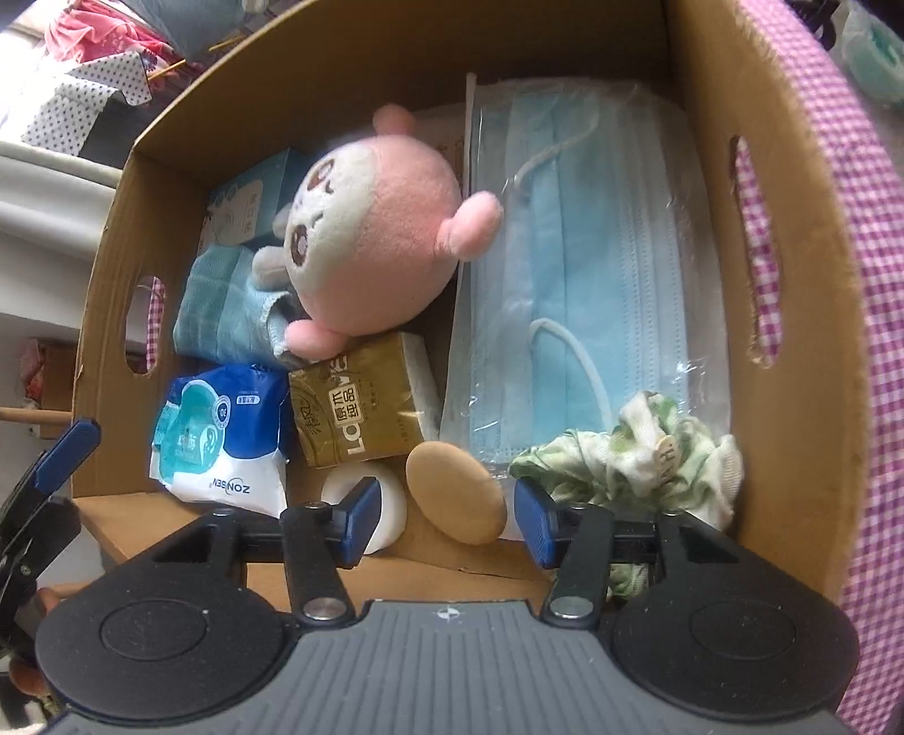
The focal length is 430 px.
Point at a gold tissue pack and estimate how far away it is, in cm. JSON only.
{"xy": [362, 413], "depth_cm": 18.9}
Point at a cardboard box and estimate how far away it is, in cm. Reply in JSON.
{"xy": [786, 317], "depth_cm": 8.3}
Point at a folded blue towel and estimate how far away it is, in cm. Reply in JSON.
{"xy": [226, 317], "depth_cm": 24.5}
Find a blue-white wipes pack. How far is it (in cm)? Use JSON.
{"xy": [226, 447], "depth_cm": 21.7}
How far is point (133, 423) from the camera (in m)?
0.248
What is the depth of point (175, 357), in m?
0.284
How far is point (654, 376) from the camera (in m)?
0.149
